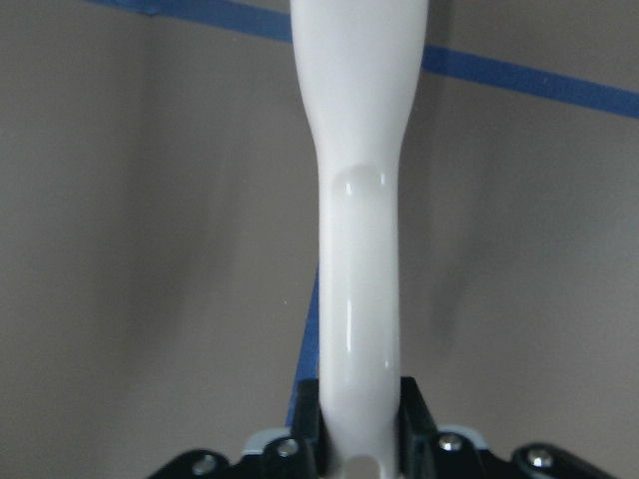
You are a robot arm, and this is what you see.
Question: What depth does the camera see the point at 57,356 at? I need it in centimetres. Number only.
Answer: 21.2

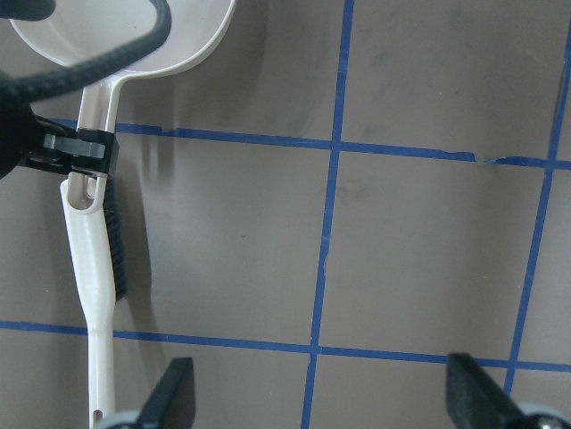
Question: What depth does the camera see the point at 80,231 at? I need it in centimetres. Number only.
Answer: 40.9

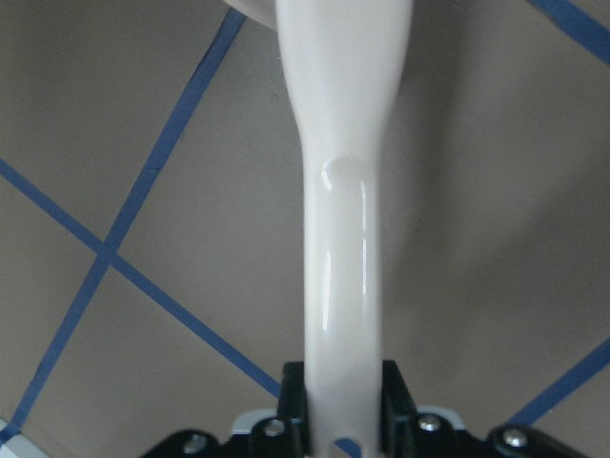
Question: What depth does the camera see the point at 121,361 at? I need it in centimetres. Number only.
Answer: 28.7

